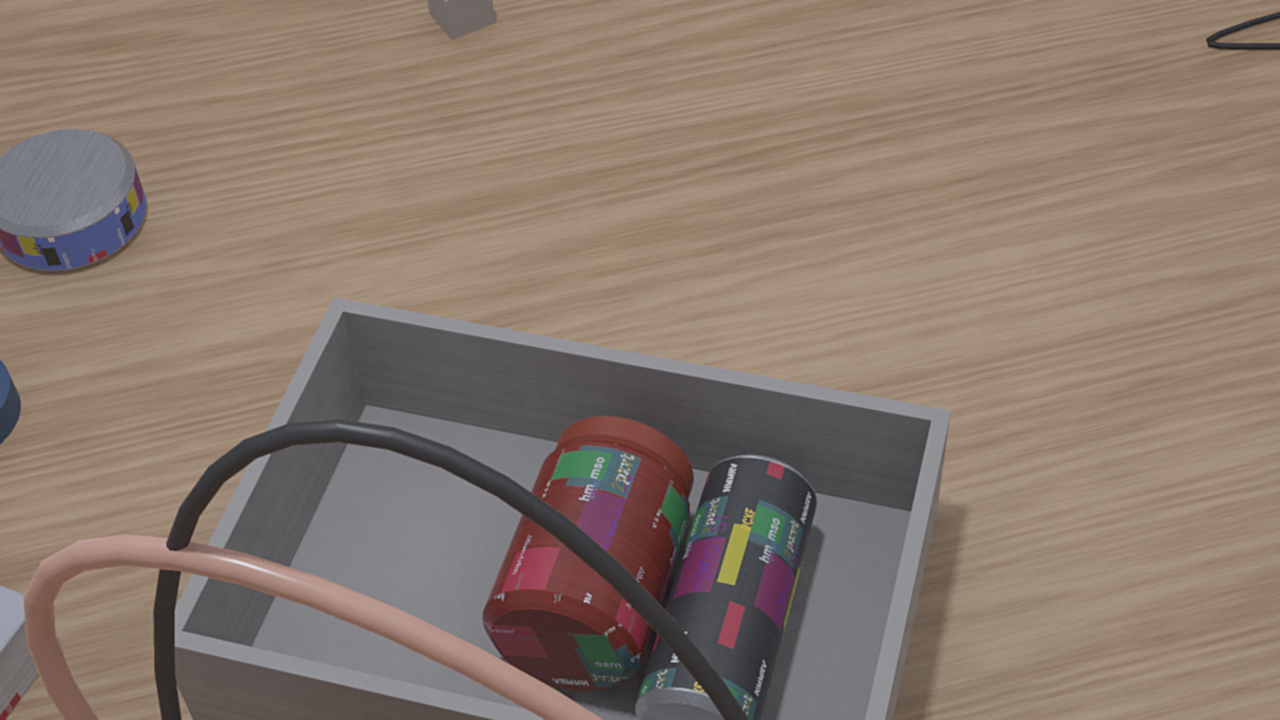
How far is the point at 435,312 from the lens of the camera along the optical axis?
3.223 ft

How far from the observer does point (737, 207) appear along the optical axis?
1024 mm

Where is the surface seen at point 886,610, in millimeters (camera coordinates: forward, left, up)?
(847, -114, -116)

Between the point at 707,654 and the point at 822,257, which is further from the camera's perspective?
the point at 822,257

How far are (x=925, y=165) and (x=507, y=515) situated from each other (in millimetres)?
328

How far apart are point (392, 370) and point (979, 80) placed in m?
0.404

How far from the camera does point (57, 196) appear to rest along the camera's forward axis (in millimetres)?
1002

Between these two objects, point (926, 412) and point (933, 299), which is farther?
point (933, 299)

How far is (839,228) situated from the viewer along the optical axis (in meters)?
1.010

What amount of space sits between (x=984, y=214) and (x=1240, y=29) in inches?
8.85

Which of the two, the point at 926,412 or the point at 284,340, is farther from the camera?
the point at 284,340

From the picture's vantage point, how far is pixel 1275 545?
86.4cm

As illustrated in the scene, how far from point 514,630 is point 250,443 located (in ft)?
1.061

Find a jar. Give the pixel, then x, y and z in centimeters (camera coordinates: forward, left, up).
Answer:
[559, 591], at (77.2, 3.4, -9.7)

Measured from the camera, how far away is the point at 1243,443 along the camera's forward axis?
35.57 inches

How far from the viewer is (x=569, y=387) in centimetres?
88.1

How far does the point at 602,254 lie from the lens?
3.297 ft

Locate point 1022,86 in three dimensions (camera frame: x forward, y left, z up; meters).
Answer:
(1.079, -0.225, 0.161)
